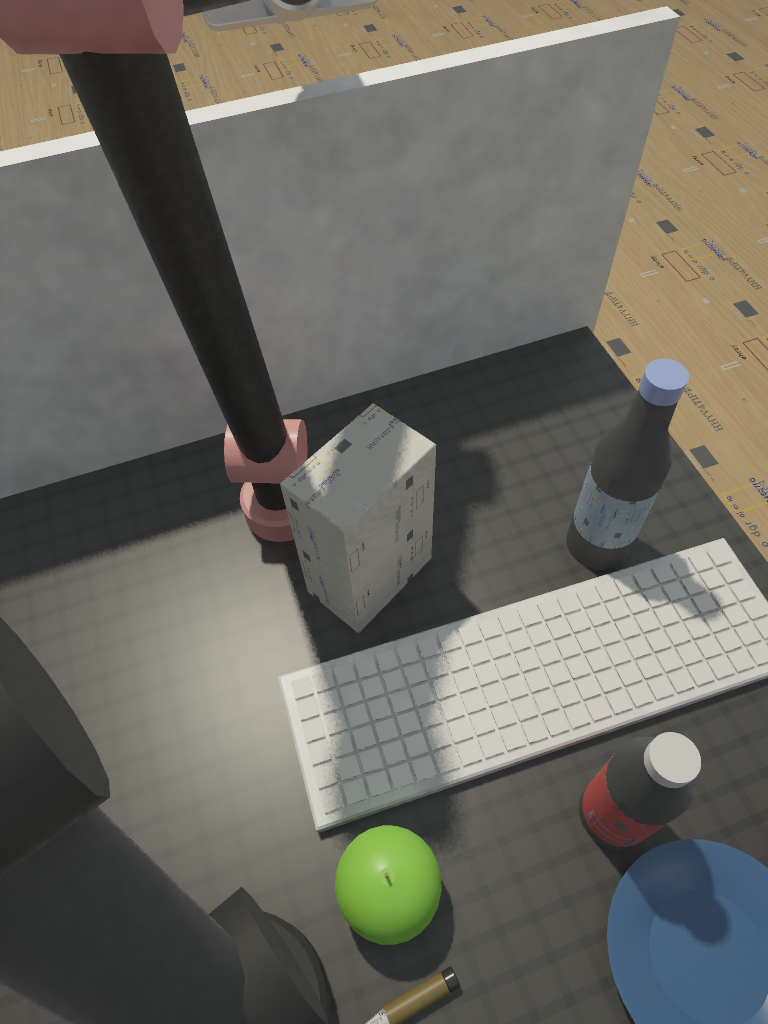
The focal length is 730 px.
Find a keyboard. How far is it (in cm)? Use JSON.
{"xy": [523, 681], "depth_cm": 62.0}
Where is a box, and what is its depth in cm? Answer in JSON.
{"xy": [363, 514], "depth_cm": 52.7}
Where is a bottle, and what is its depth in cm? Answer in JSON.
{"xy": [640, 790], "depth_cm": 45.9}
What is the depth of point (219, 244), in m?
0.419
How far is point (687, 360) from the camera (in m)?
1.901
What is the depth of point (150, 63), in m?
0.317
